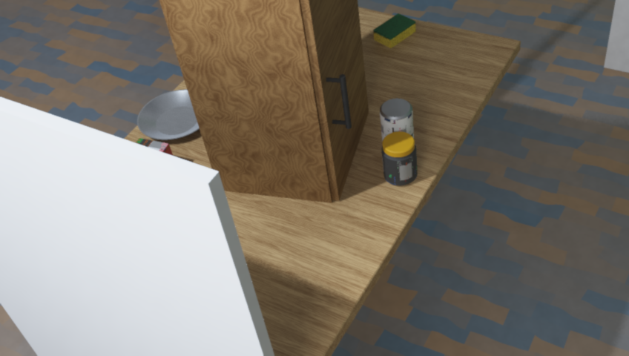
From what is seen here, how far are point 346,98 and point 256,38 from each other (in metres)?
0.199

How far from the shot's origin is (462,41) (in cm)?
185.6

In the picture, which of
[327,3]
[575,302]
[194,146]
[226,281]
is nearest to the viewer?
[226,281]

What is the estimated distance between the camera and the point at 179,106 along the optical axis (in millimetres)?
1811

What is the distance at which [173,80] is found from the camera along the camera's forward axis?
3338 millimetres

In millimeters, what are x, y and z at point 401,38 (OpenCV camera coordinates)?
(216, -347, 1881)

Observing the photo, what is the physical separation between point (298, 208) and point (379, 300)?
36.66 inches

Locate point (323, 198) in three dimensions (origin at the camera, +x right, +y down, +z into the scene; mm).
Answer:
(17, 41, 1526)

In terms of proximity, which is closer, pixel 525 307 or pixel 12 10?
pixel 525 307

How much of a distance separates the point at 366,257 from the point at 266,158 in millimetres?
276

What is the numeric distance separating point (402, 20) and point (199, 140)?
60.0cm

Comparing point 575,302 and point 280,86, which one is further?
point 575,302

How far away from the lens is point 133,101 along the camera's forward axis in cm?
326.8

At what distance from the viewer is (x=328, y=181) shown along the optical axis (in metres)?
1.490

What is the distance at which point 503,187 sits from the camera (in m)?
2.642

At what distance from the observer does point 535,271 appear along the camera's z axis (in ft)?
7.794

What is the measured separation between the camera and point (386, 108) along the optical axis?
5.009 ft
